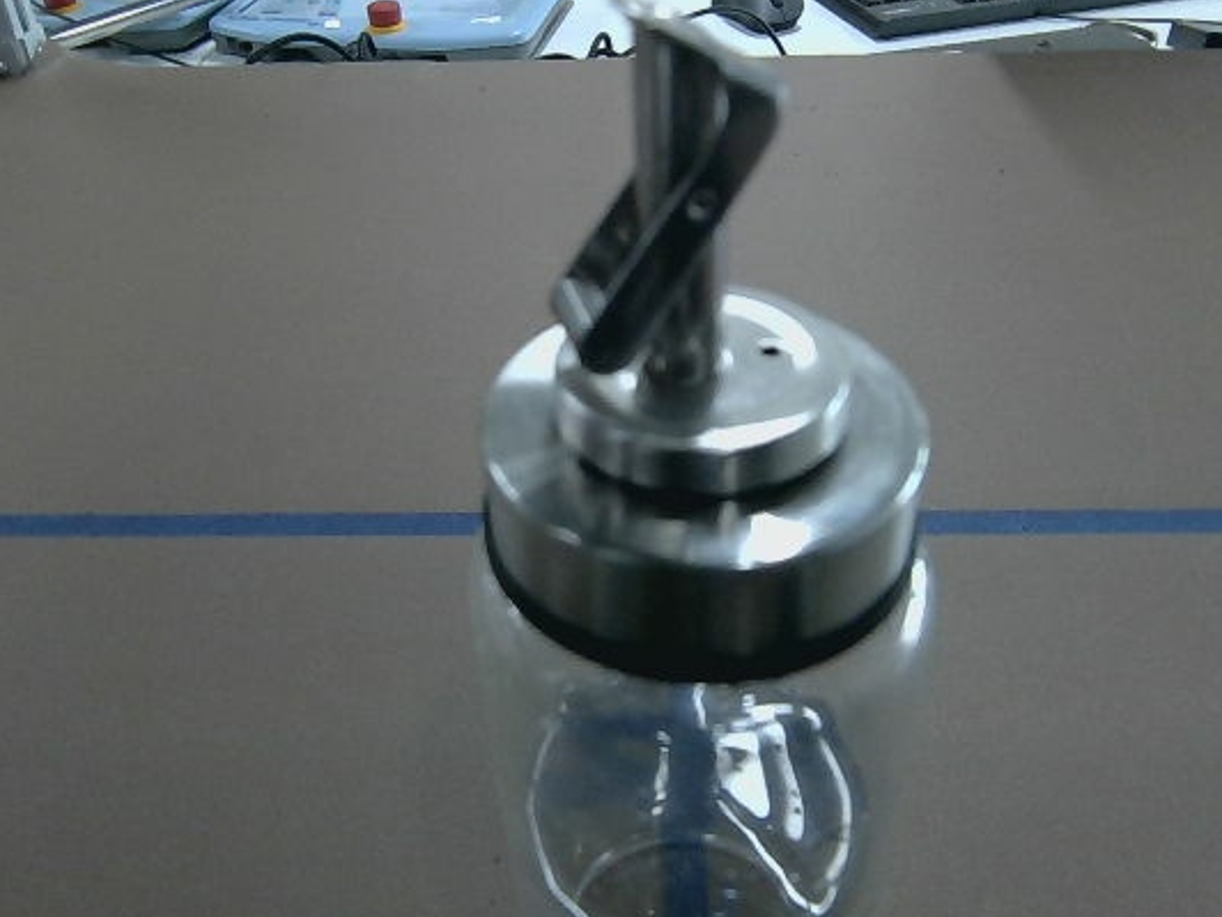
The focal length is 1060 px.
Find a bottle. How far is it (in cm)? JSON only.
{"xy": [697, 619], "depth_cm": 10.8}
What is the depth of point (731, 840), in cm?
14.3
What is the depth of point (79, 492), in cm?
35.7
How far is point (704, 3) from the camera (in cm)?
102.5
